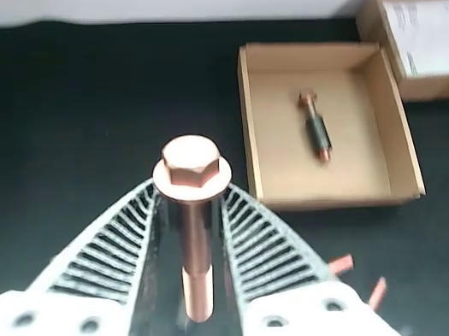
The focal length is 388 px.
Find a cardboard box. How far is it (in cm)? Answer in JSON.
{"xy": [254, 133], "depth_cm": 36.1}
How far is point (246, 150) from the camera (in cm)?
37.3
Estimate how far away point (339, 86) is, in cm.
42.1
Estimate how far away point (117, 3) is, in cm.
41.6
